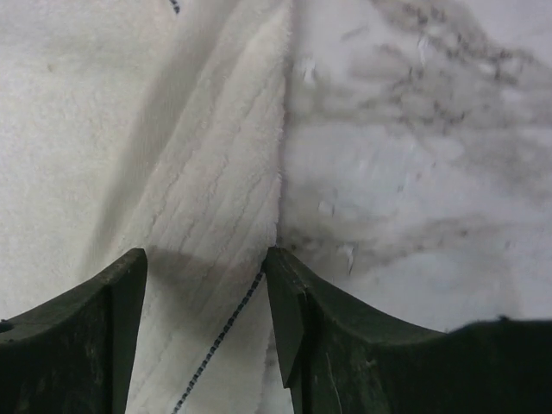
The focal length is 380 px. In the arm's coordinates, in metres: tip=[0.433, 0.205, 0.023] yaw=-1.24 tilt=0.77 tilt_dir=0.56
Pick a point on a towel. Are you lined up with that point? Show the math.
Towel: at (70, 121)
Where the gripper would land, going straight down: (211, 251)
Error right in the image ≈ -0.061 m
Error up in the image ≈ 0.055 m
Image right, in the arm's axes = (cos(yaw), sin(yaw)) = (cos(-1.24), sin(-1.24)) = (0.325, -0.946)
Image up, in the arm's axes = (-sin(yaw), cos(yaw)) = (0.946, 0.325)
Move = error right × image right + error up × image up = -0.061 × (0.325, -0.946) + 0.055 × (0.946, 0.325) = (0.032, 0.076) m
New position = tip + move = (0.433, 0.205) + (0.032, 0.076) = (0.465, 0.281) m
Length of the move = √(0.032² + 0.076²) = 0.082 m
Lined up (within 0.02 m)? 0.082 ≥ 0.02, so no
